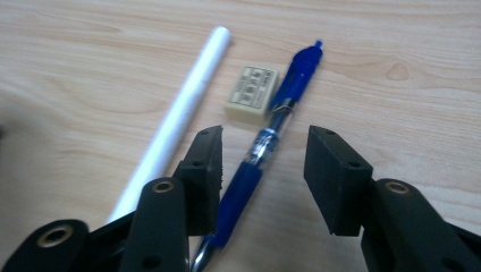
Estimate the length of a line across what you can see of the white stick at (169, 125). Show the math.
True size ≈ 1.4 cm
Endpoints: (161, 121), (183, 133)
Apparent size = √((183 - 161)² + (133 - 121)²) = 25 px
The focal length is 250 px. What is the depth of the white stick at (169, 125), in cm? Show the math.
Distance = focal length · true size / apparent size = 250 · 1.4 / 25 = 14.0 cm
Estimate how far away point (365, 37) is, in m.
0.162
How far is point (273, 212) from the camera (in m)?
0.114
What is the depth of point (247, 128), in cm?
13.8
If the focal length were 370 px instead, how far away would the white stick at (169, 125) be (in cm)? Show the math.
Distance = focal length · true size / apparent size = 370 · 1.4 / 25 = 20.7 cm
